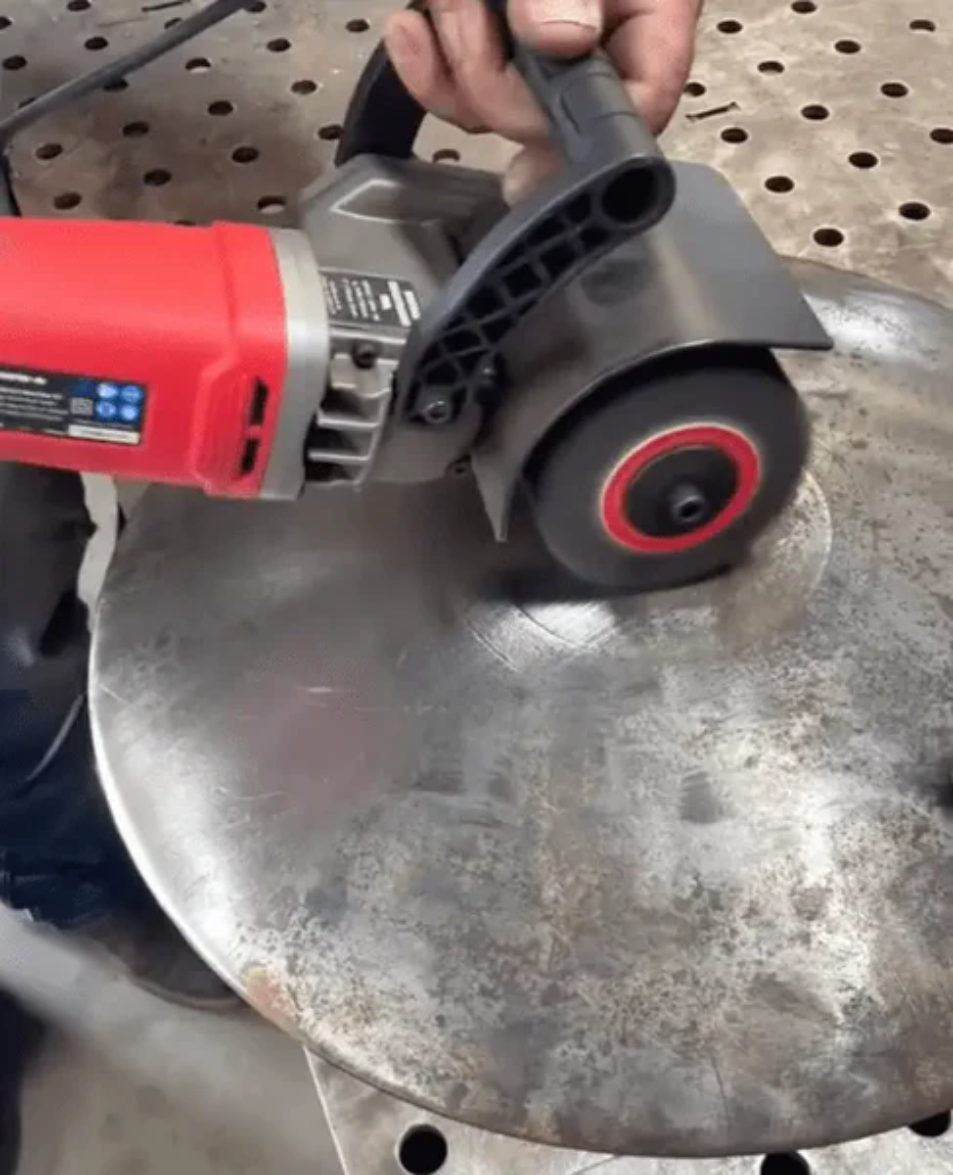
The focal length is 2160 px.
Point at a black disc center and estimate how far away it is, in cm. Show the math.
Pixel: (681, 490)
Endpoints: (627, 517), (734, 465)
Size in the image = √((734 - 627)² + (517 - 465)²) = 119 px
Actual size ≈ 5.0 cm
Depth = focal length × actual size / size in the image = 2160 × 5.0 / 119 = 90.8 cm
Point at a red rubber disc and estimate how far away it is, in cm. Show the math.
Pixel: (664, 447)
Endpoints: (603, 525), (756, 449)
Size in the image = √((756 - 603)² + (525 - 449)²) = 171 px
Actual size ≈ 7.1 cm
Depth = focal length × actual size / size in the image = 2160 × 7.1 / 171 = 89.7 cm
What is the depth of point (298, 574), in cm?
100.6
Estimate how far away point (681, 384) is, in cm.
86.0
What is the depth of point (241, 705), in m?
0.97
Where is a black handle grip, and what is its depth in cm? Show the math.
Pixel: (586, 106)
Endpoints: (515, 47), (656, 153)
Size in the image = √((656 - 515)² + (153 - 47)²) = 176 px
Actual size ≈ 6.8 cm
Depth = focal length × actual size / size in the image = 2160 × 6.8 / 176 = 83.5 cm
